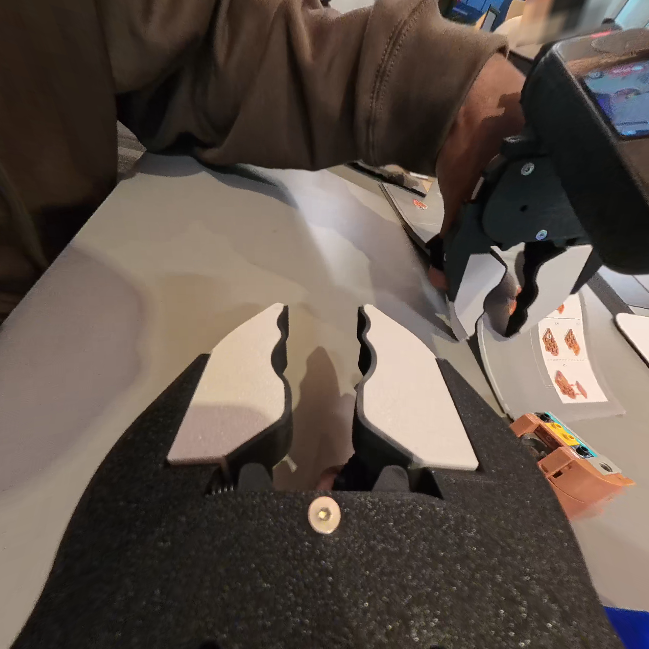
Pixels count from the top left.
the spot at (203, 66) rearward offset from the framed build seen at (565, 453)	73 mm
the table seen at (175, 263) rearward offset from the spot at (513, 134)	62 mm
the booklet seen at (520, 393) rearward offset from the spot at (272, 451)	142 mm
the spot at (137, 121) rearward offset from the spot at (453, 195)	80 mm
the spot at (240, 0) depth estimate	202 mm
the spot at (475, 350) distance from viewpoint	243 mm
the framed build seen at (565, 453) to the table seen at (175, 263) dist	288 mm
